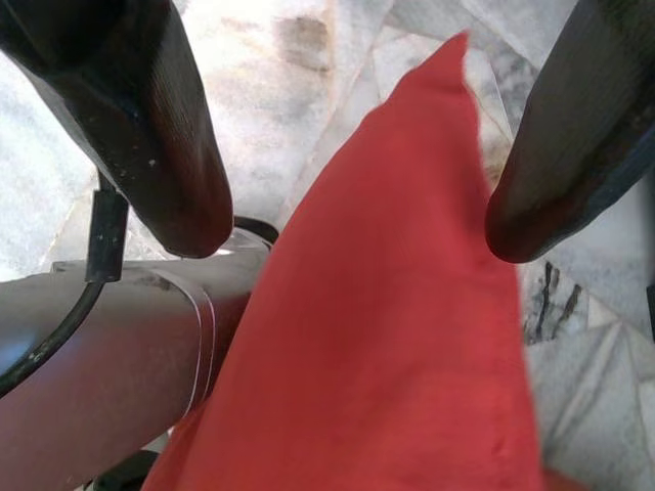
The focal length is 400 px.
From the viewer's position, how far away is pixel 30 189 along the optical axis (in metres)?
0.644

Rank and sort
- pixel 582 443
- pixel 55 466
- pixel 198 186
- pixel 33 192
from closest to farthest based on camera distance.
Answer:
pixel 198 186 → pixel 55 466 → pixel 33 192 → pixel 582 443

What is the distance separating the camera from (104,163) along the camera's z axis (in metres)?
0.061

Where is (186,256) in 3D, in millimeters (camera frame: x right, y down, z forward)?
(-34, 2, 96)

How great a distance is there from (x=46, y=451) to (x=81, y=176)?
62.8cm

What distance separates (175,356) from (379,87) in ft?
2.098

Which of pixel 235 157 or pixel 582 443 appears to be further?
pixel 582 443

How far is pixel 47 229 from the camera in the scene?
649mm

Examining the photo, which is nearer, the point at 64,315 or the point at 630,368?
the point at 64,315

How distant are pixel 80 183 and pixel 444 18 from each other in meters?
0.686

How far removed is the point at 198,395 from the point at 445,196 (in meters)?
0.156

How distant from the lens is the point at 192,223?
0.083m

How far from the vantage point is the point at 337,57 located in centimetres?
69.5

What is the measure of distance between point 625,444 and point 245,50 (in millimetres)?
1066

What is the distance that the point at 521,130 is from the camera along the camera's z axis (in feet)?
0.282

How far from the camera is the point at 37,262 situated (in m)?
0.647

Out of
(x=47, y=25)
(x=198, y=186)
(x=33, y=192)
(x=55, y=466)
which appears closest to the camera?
(x=47, y=25)

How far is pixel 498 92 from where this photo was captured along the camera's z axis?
0.737 meters

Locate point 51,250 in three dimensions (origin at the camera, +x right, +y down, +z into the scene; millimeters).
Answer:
(-454, 1, 651)

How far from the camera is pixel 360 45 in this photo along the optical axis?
699 mm

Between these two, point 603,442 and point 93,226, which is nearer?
point 93,226

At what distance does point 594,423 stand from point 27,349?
99.1cm

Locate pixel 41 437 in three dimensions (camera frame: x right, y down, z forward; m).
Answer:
(-0.097, 0.063, 0.135)
